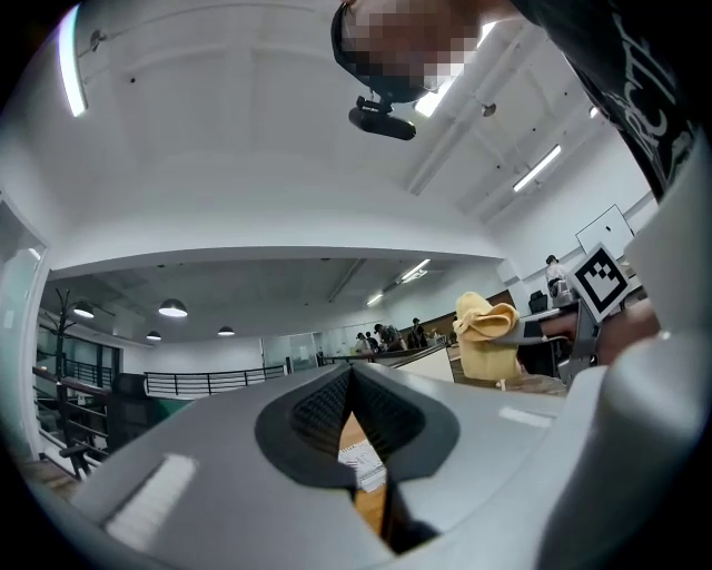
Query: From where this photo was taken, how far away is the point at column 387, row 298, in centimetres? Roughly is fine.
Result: Maybe 738 cm.
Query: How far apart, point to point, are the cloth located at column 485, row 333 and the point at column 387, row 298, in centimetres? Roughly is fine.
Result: Roughly 732 cm.
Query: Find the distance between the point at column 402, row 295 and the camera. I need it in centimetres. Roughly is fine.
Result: About 682 cm from the camera.
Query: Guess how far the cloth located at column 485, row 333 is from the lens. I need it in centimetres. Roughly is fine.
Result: It's 19 cm away.
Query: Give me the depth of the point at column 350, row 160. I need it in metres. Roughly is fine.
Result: Somewhere near 2.34 m.
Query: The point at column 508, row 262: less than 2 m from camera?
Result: no
